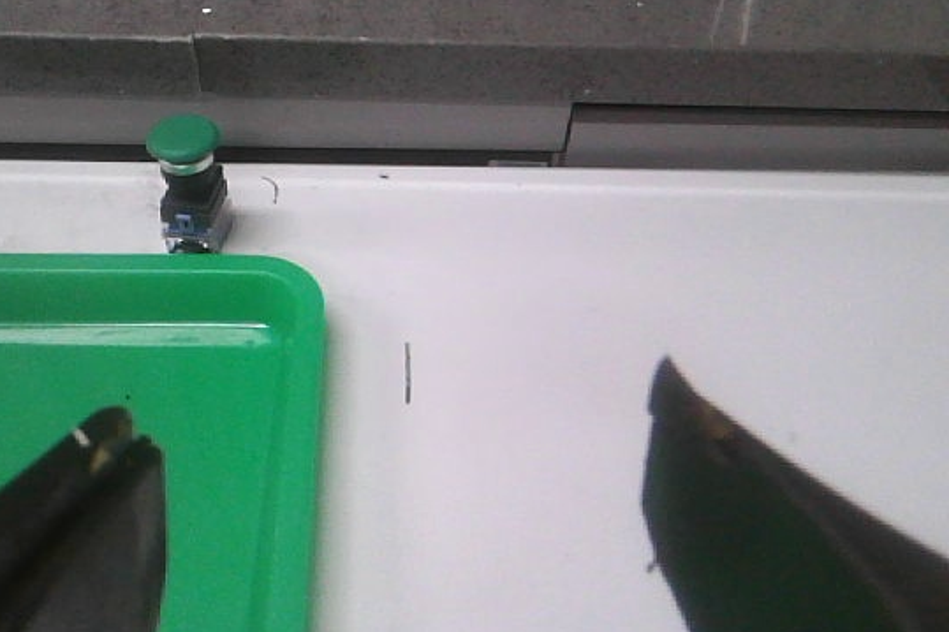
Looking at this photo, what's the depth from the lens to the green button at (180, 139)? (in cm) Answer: 45.8 centimeters
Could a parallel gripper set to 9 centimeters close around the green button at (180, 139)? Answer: Yes
